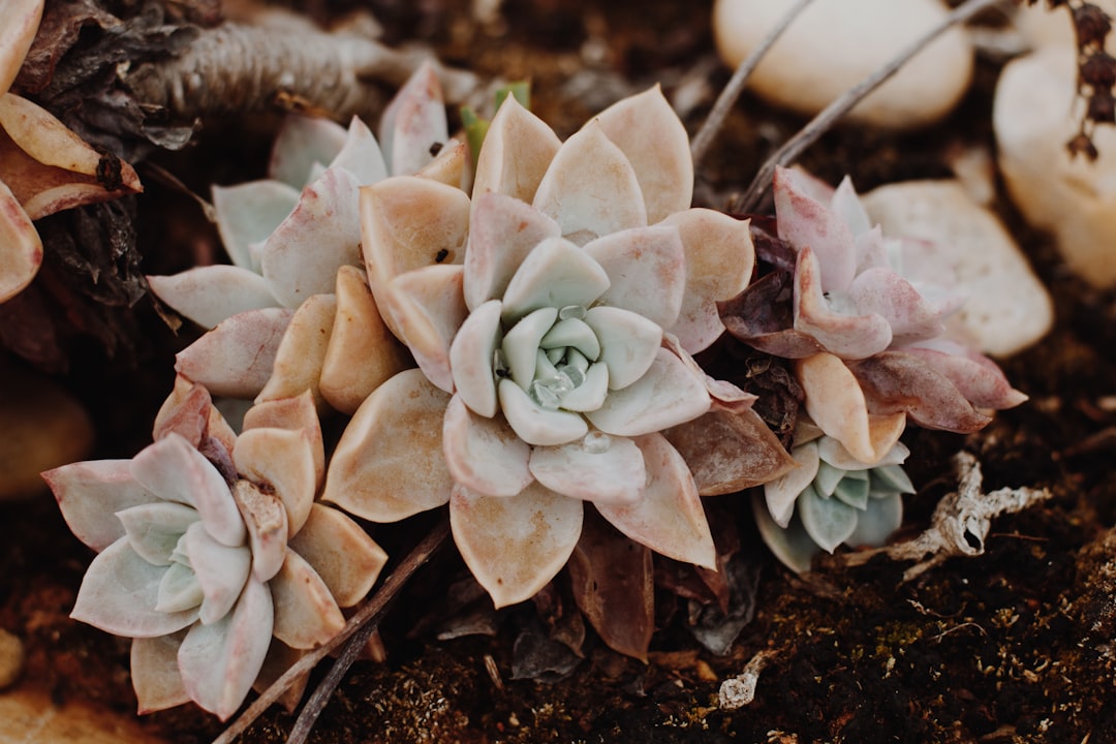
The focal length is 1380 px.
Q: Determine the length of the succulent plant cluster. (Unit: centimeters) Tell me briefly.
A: I'd put the succulent plant cluster at 16.5 cm.
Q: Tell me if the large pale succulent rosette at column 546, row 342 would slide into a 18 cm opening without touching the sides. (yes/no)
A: yes
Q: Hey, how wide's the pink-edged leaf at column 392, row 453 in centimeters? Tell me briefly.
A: I'd put it at 2.7 cm.
